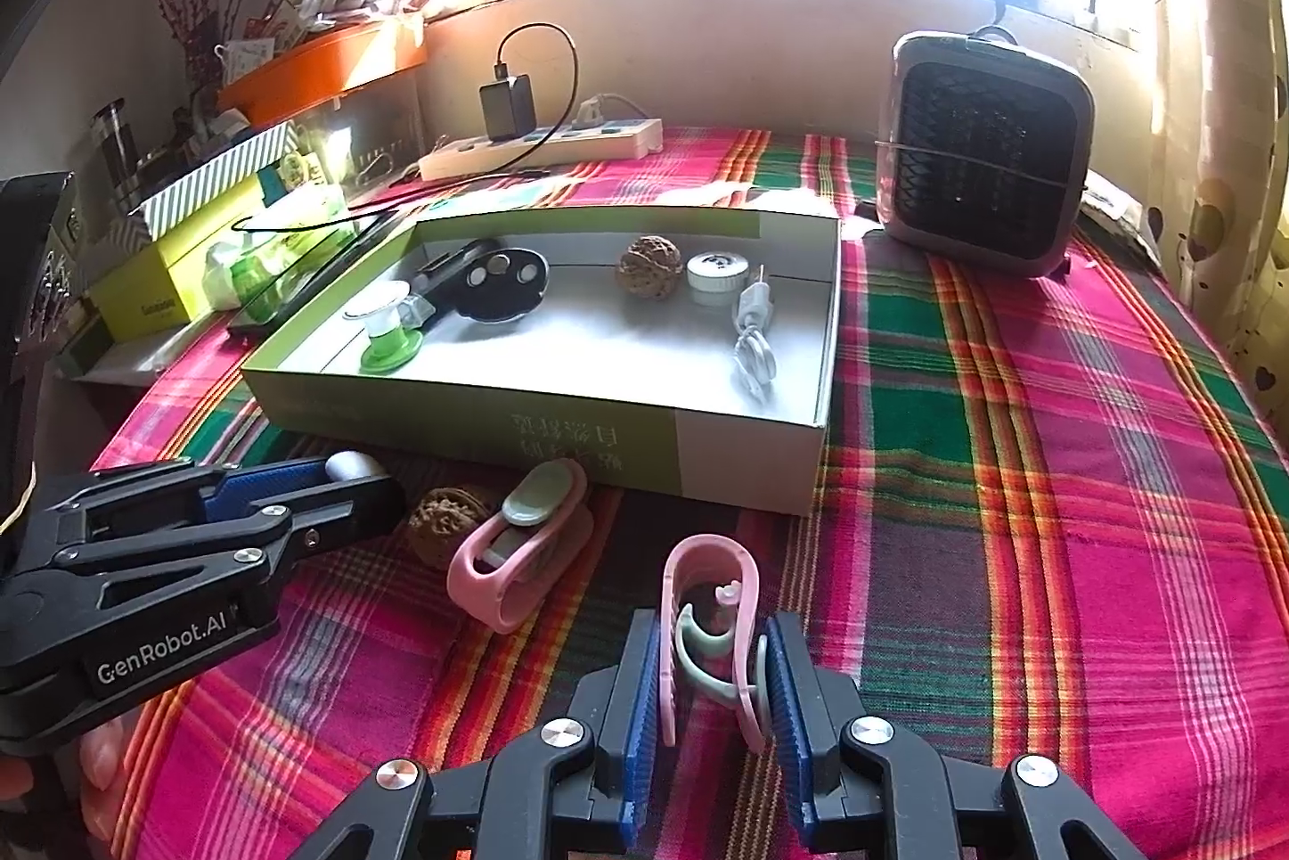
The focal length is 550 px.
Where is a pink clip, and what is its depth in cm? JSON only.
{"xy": [492, 581], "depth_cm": 12.5}
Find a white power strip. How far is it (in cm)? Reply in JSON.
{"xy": [615, 138], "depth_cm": 40.5}
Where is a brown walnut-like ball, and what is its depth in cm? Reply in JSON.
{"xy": [650, 267], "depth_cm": 22.2}
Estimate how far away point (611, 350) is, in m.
0.22
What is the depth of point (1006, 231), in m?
0.24
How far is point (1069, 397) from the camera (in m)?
0.20
